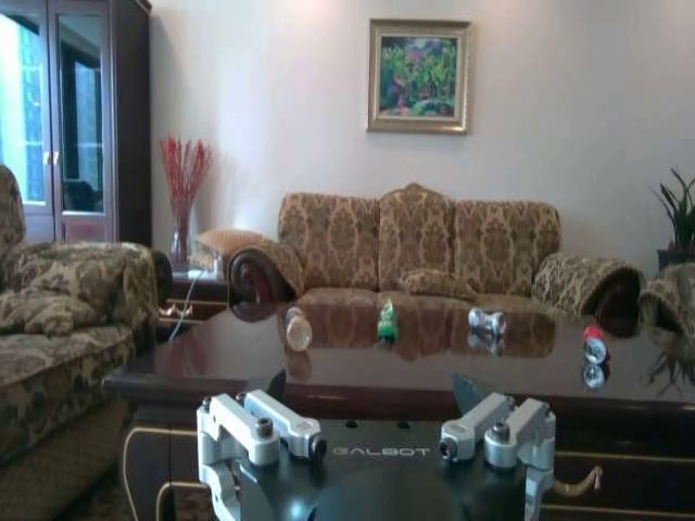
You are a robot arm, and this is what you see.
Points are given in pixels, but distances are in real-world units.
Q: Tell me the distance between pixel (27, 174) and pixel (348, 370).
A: 308.9 centimetres
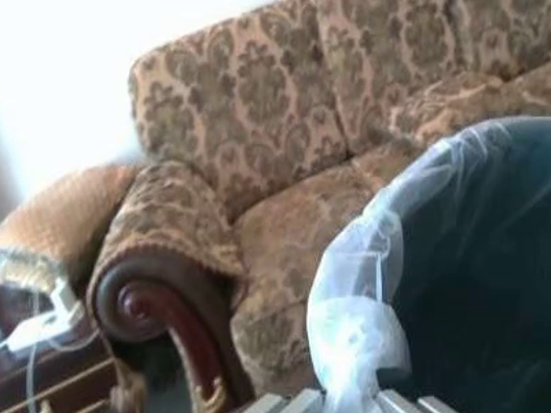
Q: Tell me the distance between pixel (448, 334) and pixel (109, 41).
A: 195.5 centimetres
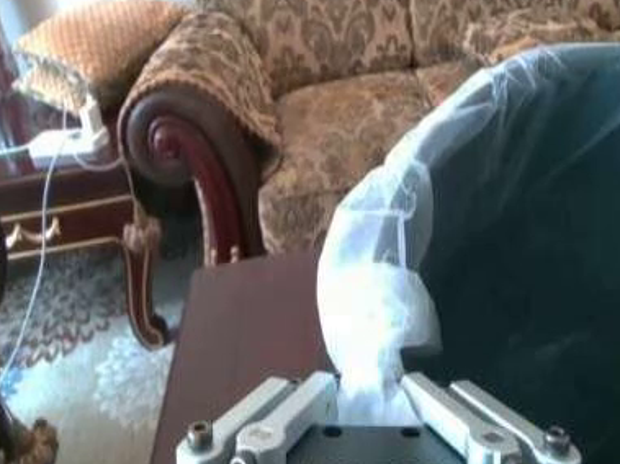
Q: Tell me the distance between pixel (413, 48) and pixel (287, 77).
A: 46.2 centimetres
